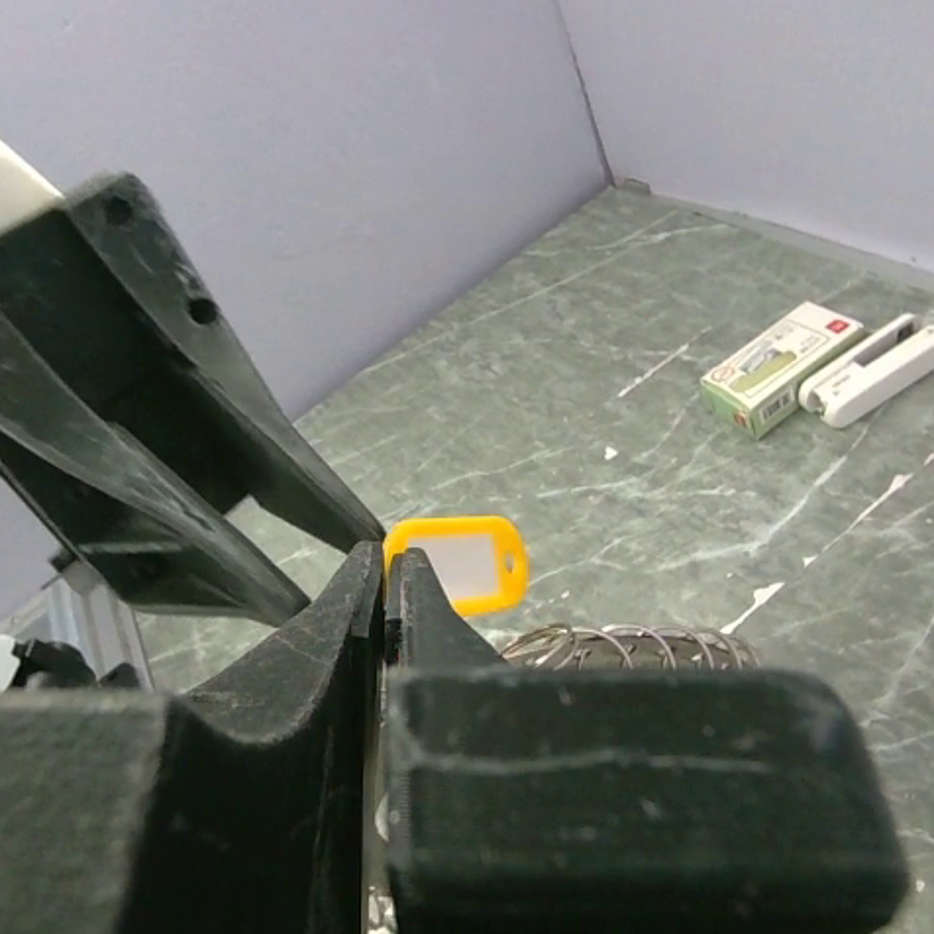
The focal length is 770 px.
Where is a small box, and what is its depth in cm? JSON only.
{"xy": [750, 387], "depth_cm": 57.5}
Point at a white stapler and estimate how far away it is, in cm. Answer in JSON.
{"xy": [899, 354], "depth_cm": 54.9}
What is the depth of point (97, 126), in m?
0.663
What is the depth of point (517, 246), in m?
0.925
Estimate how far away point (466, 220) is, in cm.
87.7
